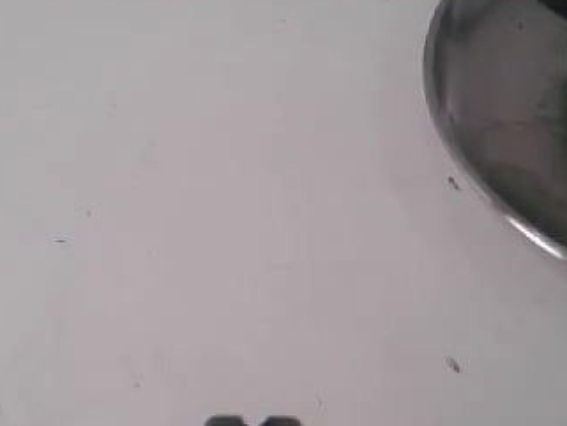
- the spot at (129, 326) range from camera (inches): 10.6
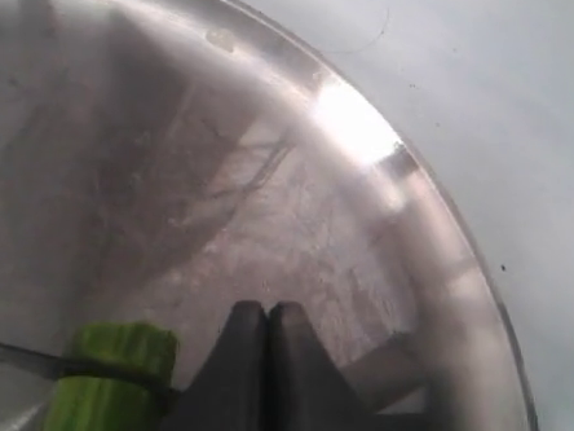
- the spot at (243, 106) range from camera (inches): 8.1
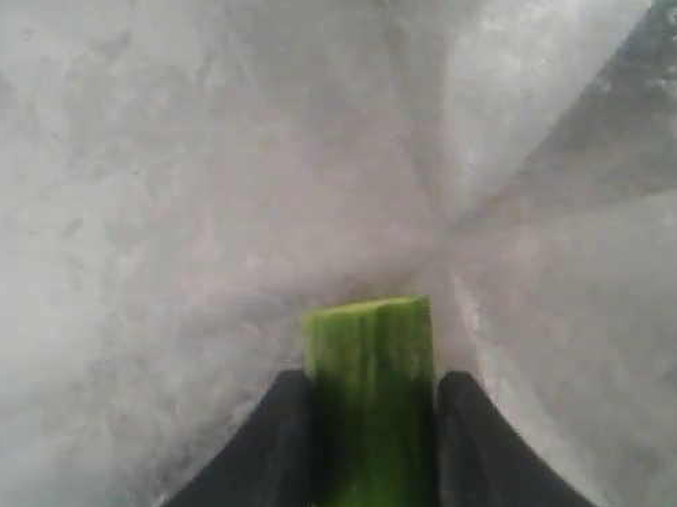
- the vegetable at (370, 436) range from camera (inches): 4.1
